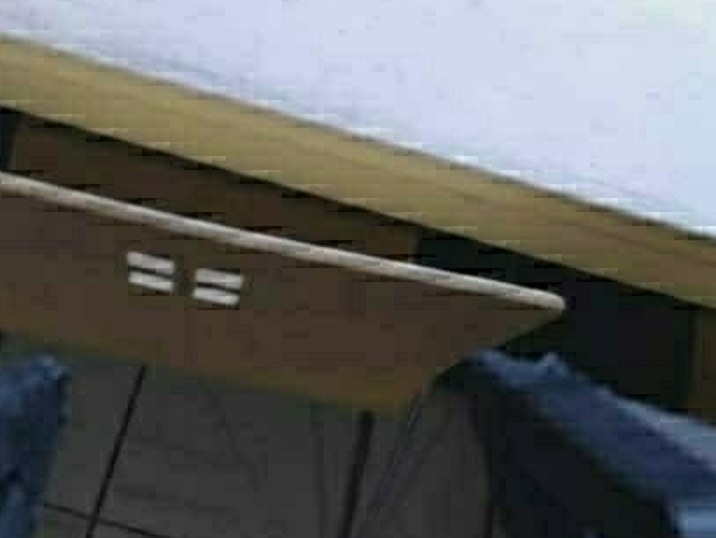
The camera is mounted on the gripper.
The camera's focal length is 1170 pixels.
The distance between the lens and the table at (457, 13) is 0.68 m.
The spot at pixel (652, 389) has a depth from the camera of 1.41 m.
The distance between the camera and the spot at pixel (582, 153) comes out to 0.65 m.
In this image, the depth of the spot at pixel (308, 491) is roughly 1.31 m.
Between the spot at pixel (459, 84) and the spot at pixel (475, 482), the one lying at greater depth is the spot at pixel (475, 482).
